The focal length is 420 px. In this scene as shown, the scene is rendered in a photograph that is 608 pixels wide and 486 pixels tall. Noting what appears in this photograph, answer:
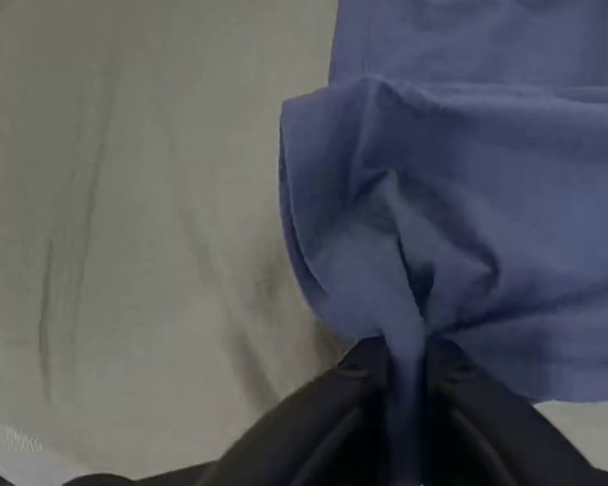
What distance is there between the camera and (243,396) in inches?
6.04

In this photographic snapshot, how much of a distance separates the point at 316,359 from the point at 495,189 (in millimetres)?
95

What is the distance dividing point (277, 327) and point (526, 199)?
109 millimetres

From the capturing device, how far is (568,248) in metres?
0.140

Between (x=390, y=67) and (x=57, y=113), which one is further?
(x=57, y=113)

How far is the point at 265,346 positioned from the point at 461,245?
8.2 centimetres

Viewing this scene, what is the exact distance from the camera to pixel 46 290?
0.627ft

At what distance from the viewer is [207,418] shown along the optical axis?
153 millimetres

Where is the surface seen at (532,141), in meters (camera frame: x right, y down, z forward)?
(0.089, -0.039, 0.144)

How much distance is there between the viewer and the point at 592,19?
0.550ft

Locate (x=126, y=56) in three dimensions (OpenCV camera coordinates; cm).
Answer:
(-12.1, -11.2, 24.3)

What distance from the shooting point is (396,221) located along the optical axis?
15.1 centimetres

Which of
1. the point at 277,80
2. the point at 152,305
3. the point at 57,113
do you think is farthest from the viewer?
the point at 57,113

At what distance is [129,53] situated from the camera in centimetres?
24.2

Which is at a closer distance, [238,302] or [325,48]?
[238,302]

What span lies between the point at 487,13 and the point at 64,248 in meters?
0.253

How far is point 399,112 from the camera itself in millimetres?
154

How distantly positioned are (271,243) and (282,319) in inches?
1.25

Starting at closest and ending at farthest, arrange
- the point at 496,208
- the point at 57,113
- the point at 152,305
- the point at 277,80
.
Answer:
the point at 496,208
the point at 152,305
the point at 277,80
the point at 57,113

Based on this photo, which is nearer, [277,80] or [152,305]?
[152,305]

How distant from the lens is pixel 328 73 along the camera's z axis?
197mm

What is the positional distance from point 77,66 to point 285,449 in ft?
0.925

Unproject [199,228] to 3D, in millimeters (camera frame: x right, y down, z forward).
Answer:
(-46, -5, 183)
